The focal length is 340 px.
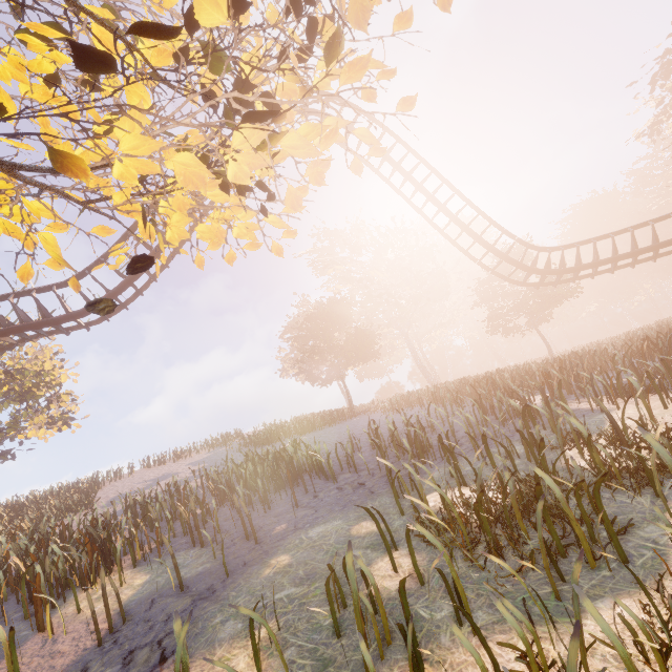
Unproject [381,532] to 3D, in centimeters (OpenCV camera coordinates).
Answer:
(61, 261, 446)

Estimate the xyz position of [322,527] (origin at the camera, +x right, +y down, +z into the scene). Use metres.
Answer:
(-0.26, 3.74, 6.55)

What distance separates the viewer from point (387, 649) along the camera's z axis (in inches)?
127

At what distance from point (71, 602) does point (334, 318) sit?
28.0 metres

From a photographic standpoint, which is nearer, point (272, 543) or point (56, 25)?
point (56, 25)

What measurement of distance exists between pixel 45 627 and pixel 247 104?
962 cm

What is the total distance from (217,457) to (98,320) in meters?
15.3

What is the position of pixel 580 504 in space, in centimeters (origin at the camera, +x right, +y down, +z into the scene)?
(274, 189, 378)

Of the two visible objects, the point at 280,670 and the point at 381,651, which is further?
the point at 280,670

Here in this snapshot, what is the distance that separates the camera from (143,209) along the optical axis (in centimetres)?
461

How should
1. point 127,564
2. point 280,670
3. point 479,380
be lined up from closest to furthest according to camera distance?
1. point 280,670
2. point 127,564
3. point 479,380

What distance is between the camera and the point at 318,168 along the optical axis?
188 inches

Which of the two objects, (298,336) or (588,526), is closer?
(588,526)

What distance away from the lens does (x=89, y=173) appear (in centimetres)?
374

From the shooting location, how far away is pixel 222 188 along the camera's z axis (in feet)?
14.6

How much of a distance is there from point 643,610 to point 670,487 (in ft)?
8.67

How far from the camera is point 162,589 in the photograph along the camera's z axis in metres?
6.10

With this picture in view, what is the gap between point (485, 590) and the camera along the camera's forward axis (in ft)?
11.8

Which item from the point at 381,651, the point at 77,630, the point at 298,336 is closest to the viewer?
the point at 381,651

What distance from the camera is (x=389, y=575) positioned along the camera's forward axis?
4.38 metres

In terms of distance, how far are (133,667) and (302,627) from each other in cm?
224

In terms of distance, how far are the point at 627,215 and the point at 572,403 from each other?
73956 millimetres

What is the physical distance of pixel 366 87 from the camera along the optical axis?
4.55 metres
